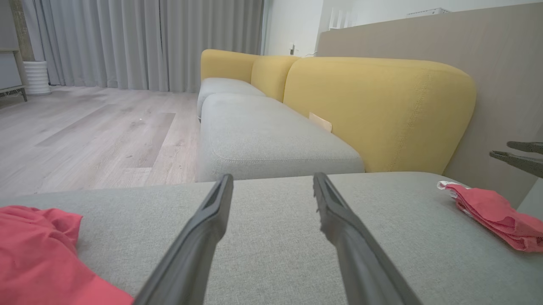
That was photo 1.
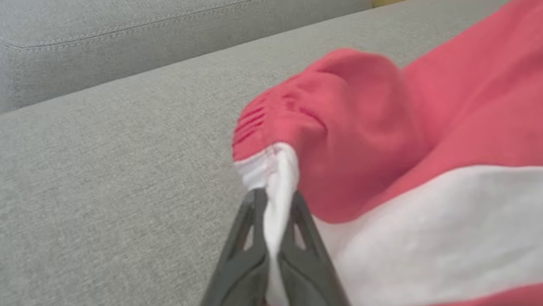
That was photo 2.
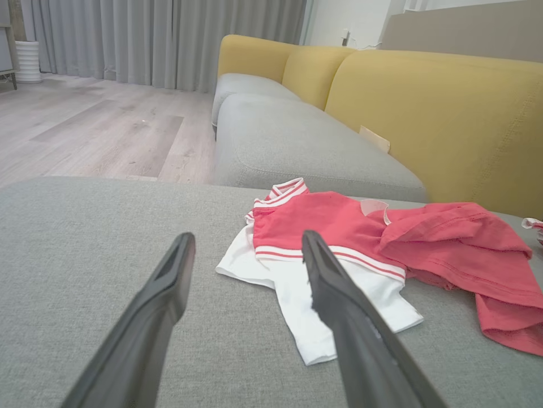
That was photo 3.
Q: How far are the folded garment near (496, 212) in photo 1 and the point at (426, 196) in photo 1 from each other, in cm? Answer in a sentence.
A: distance from the folded garment near (496, 212) in photo 1 to the point at (426, 196) in photo 1 is roughly 11.4 cm
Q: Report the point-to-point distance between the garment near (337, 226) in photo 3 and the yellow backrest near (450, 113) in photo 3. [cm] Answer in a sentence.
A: Going straight from the garment near (337, 226) in photo 3 to the yellow backrest near (450, 113) in photo 3 covers 70.1 cm.
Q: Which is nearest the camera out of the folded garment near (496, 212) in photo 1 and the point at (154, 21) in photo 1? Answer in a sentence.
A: Between the folded garment near (496, 212) in photo 1 and the point at (154, 21) in photo 1, the one more in the foreground is the folded garment near (496, 212) in photo 1.
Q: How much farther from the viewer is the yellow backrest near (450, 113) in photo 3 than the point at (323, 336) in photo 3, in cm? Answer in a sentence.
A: Depth-wise, the yellow backrest near (450, 113) in photo 3 exceeds the point at (323, 336) in photo 3 by 58.6 cm.
